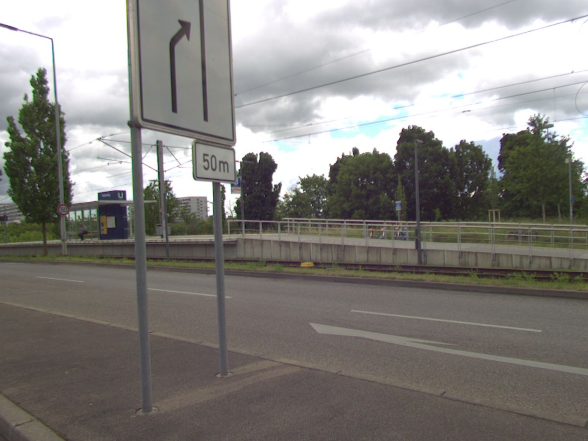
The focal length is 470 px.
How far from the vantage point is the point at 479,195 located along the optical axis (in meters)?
44.5

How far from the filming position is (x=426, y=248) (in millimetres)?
17746

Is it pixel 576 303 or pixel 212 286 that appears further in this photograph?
pixel 212 286

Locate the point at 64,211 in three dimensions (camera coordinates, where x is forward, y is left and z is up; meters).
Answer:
(24.22, 11.81, 0.47)

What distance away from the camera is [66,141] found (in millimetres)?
27489

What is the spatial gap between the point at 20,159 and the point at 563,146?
3205 centimetres

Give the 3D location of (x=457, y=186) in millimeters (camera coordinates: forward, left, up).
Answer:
(45019, -15890, 3190)

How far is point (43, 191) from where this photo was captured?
1001 inches

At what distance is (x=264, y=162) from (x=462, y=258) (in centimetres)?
4243

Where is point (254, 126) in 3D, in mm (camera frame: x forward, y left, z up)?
(4034, 338, 792)

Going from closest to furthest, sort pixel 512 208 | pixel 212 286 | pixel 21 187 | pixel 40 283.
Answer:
pixel 212 286
pixel 40 283
pixel 21 187
pixel 512 208

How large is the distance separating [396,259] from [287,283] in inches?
302

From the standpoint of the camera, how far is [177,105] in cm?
373

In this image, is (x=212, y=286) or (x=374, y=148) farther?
(x=374, y=148)

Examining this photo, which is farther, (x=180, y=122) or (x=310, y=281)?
(x=310, y=281)

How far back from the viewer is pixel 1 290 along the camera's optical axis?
12.3m

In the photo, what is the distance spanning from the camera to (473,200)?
45214 millimetres

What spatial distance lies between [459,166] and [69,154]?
113 ft

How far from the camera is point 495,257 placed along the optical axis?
53.1 ft

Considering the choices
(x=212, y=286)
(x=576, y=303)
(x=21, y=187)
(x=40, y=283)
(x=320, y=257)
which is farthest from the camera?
(x=21, y=187)

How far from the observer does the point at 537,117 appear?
3026 centimetres

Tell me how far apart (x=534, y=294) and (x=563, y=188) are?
939 inches

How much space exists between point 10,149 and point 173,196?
27068mm
